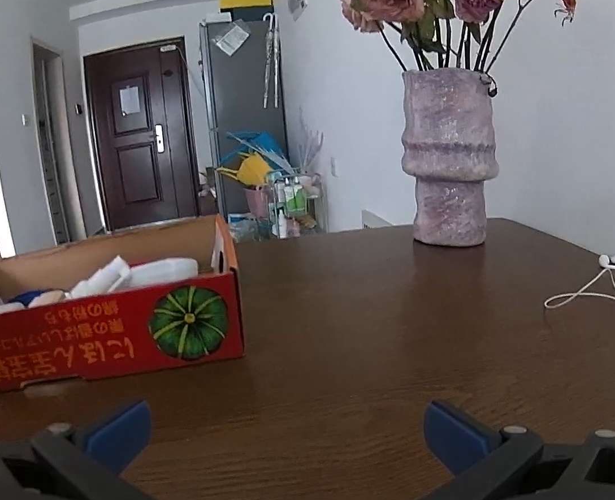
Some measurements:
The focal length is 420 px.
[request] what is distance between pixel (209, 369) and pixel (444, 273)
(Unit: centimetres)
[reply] 29.3 centimetres
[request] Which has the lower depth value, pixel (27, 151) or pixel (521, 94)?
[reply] pixel (521, 94)
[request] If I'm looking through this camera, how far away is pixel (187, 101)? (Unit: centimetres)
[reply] 451.3 centimetres
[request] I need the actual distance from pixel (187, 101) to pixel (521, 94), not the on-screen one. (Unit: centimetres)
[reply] 447.8 centimetres
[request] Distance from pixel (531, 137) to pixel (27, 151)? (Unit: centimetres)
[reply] 341.4 centimetres
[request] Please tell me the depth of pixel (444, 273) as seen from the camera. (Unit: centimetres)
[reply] 47.1 centimetres
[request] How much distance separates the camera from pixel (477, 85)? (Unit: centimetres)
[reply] 49.6 centimetres
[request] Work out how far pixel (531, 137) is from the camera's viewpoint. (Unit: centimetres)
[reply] 64.8 centimetres
